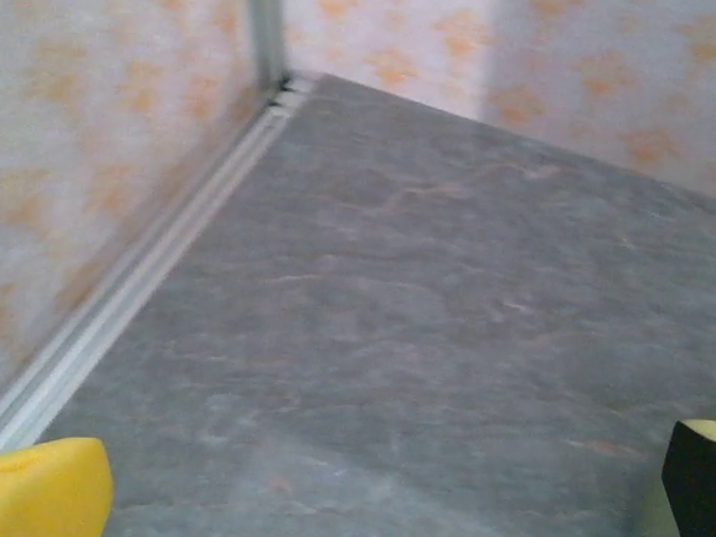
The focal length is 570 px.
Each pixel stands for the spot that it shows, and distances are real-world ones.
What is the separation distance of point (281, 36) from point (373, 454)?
470 mm

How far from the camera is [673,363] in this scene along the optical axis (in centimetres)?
46.4

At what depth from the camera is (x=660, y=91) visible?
1.682ft

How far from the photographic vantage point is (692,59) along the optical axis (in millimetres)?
479

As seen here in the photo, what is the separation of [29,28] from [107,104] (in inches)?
3.83

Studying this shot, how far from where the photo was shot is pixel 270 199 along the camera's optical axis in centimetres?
55.0

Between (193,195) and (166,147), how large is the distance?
55 millimetres

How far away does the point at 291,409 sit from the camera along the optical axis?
43.5 cm

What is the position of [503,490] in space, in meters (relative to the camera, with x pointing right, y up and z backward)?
(0.104, -0.157, -0.404)

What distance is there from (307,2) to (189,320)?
36.4 centimetres

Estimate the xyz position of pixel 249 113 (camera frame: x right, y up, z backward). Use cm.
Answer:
(-12.9, 18.7, -67.7)

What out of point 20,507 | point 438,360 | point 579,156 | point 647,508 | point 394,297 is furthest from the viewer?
point 579,156

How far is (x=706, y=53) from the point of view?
0.470 meters

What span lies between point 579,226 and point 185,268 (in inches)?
14.64

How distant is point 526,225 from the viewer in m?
0.542

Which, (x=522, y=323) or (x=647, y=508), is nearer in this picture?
(x=647, y=508)

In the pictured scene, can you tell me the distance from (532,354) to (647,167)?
0.265 meters

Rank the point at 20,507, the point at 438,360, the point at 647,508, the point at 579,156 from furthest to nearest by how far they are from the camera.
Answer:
1. the point at 579,156
2. the point at 438,360
3. the point at 647,508
4. the point at 20,507

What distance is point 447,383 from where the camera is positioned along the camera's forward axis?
17.70 inches

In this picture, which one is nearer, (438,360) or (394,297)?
(438,360)

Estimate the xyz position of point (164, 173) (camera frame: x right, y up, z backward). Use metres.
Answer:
(-0.198, 0.098, -0.584)

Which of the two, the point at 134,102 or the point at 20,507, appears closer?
the point at 20,507

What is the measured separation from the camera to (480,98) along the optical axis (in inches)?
23.73
